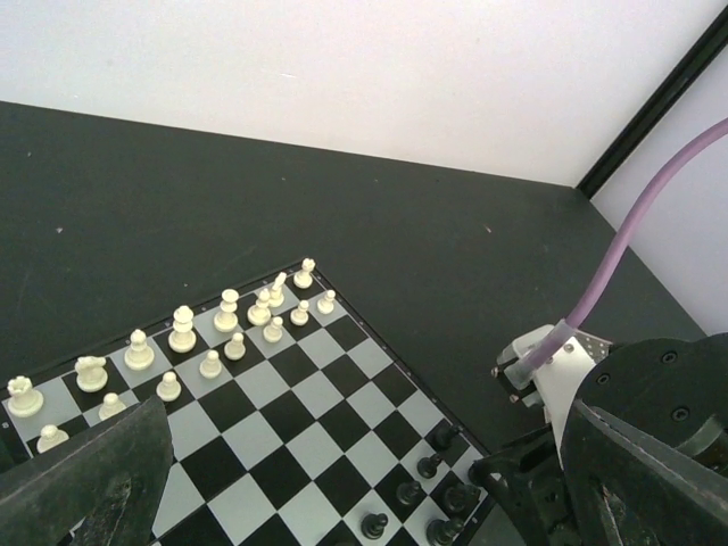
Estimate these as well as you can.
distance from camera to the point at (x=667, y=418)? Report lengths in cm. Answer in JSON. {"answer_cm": 15.3}
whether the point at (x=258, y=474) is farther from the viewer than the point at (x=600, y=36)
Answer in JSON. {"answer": false}
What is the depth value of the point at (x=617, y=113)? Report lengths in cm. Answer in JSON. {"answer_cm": 77.8}
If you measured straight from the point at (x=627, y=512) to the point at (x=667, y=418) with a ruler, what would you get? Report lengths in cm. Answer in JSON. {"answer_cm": 9.6}
